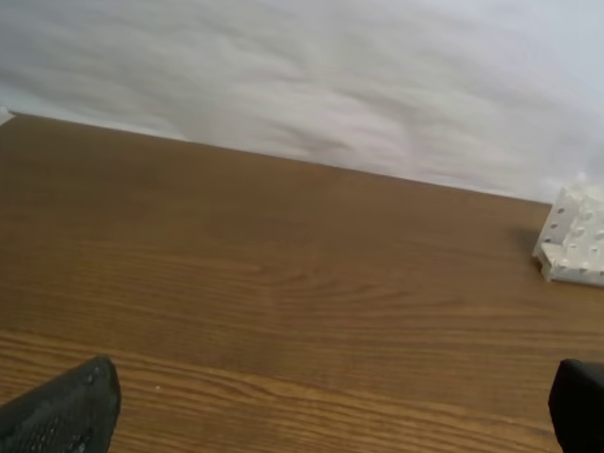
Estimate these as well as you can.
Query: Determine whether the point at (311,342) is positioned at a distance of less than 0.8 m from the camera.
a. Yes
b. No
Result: a.
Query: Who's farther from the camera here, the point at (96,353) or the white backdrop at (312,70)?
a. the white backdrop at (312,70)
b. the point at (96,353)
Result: a.
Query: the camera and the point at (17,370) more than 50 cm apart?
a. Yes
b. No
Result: b.
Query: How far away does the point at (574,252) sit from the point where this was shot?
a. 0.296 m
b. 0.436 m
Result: b.
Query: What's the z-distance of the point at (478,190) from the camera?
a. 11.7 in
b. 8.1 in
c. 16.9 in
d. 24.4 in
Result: d.
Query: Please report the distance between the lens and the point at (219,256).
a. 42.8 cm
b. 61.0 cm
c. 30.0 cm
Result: a.
